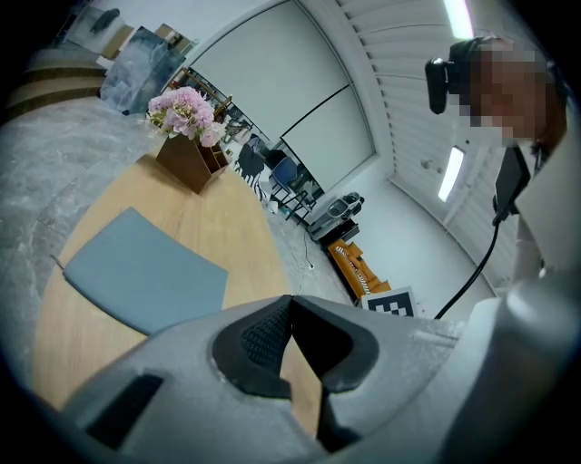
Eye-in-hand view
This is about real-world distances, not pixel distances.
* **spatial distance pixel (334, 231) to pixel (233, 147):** 2.84 metres.
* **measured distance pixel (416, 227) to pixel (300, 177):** 3.10 metres.
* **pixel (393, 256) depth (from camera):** 2.83 metres.
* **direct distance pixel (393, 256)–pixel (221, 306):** 3.74 metres.
